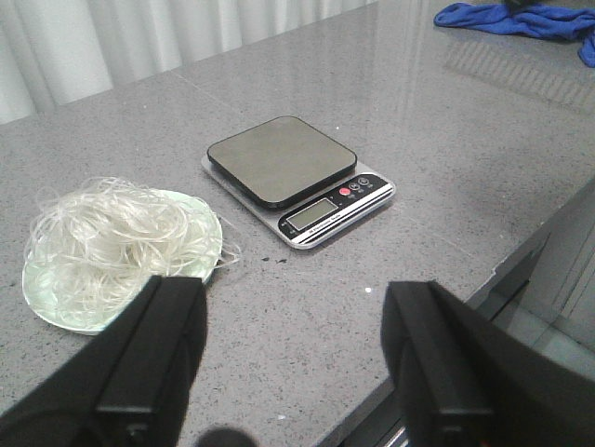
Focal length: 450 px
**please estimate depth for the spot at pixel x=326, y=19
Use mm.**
1004 mm

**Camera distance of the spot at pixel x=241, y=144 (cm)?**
54.6 cm

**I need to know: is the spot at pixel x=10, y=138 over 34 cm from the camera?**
yes

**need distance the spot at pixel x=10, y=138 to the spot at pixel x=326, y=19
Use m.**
0.665 m

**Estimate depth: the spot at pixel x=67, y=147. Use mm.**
624 mm

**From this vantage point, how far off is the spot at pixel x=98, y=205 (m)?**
0.383 m

